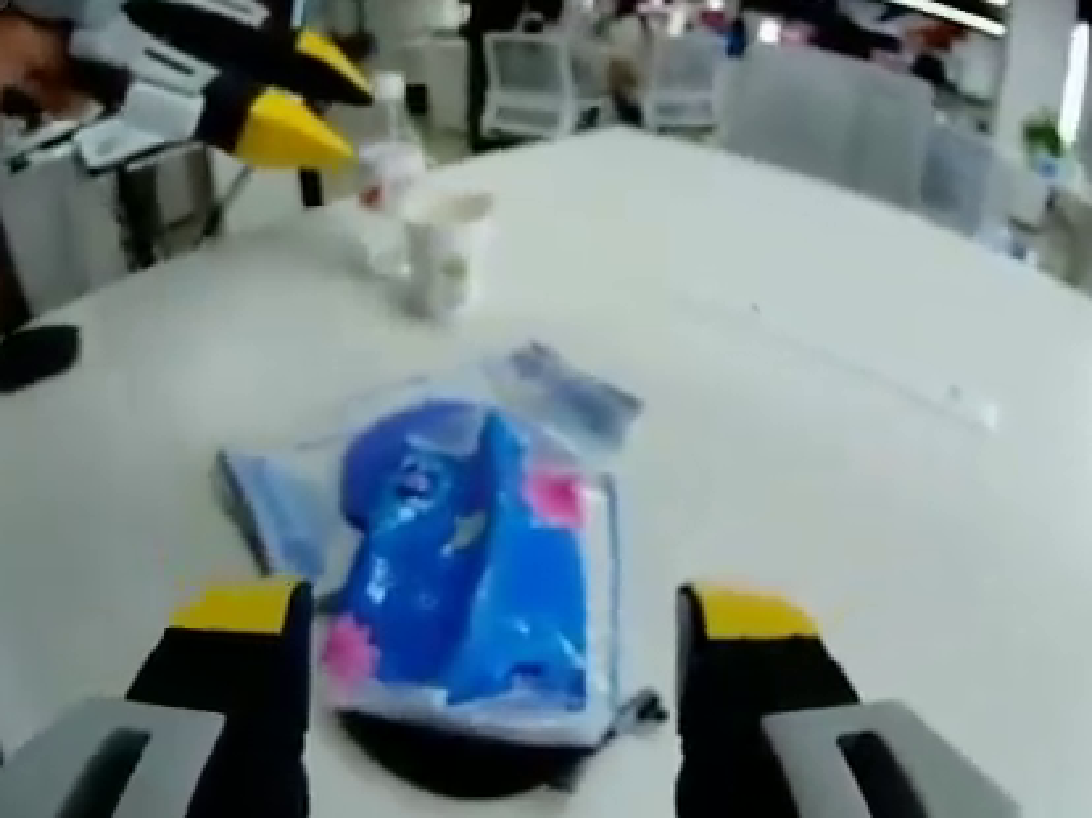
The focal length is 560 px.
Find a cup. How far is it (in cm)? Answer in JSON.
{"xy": [439, 286], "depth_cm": 41.9}
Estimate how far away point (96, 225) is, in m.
1.43
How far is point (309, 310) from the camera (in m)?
0.45
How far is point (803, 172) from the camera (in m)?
1.04
